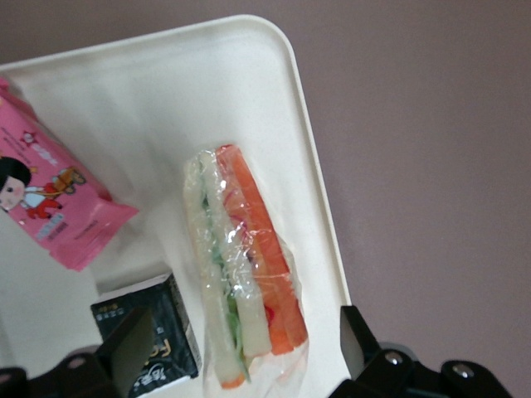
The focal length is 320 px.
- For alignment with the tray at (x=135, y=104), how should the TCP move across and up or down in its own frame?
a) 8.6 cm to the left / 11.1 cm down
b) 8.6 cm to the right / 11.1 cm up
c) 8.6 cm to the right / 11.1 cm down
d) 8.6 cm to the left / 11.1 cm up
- d) 8.6 cm to the left / 11.1 cm up
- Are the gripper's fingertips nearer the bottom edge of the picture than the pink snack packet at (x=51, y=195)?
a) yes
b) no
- a) yes
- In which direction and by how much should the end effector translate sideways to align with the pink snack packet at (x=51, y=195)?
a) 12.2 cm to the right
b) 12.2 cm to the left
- b) 12.2 cm to the left
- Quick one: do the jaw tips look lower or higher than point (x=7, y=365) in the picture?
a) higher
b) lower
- a) higher
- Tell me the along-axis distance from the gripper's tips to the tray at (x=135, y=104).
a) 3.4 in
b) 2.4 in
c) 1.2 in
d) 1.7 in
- a) 3.4 in
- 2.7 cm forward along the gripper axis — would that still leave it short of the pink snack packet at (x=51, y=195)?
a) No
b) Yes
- b) Yes
